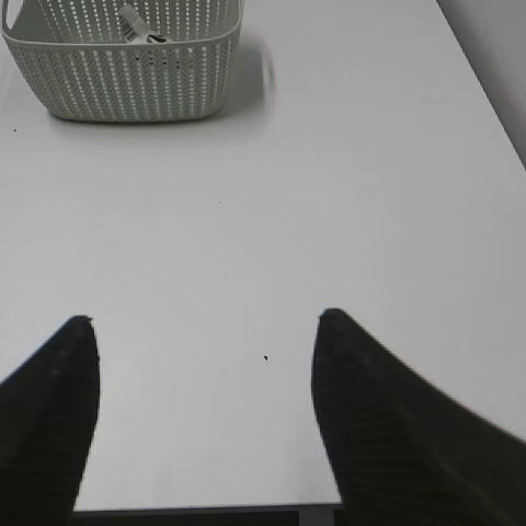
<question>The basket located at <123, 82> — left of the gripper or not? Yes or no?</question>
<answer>yes</answer>
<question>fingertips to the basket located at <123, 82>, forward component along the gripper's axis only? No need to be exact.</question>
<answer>15 in in the pointing direction.</answer>
